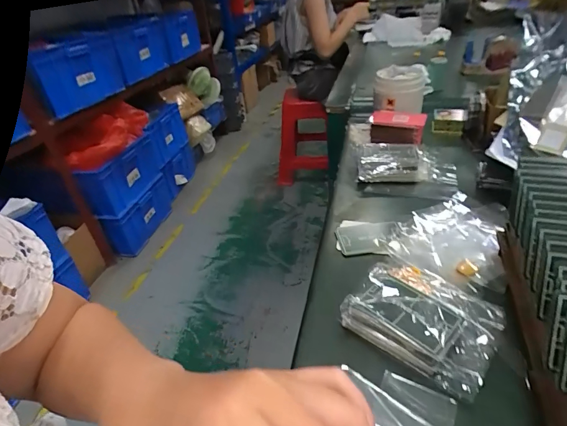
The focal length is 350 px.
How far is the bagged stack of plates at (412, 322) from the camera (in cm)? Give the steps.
Edges: (345, 296), (488, 368)
Actual size ≈ 14.8 cm
Size in pixels = √((488 − 345)² + (368 − 296)²) = 160 px
Depth = focal length × actual size / size in pixels = 350 × 14.8 / 160 = 32.4 cm
